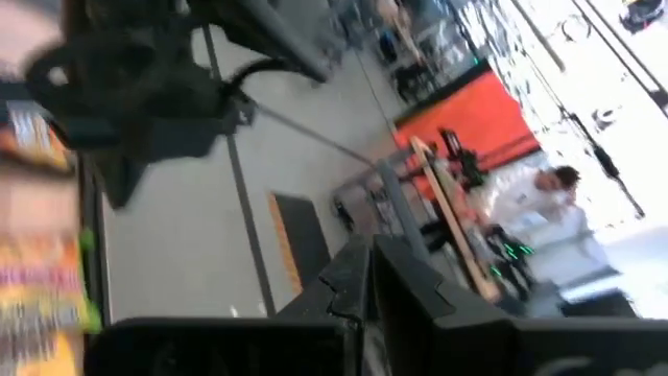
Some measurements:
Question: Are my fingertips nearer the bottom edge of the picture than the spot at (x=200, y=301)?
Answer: No

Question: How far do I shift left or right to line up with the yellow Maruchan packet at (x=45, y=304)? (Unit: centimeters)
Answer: 30.9 cm to the left

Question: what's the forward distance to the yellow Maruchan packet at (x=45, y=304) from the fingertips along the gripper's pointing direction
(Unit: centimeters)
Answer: About 18.2 cm

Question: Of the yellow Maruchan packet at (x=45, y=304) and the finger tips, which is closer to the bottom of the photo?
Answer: The yellow Maruchan packet at (x=45, y=304)

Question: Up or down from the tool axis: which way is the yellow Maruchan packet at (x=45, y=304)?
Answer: Down

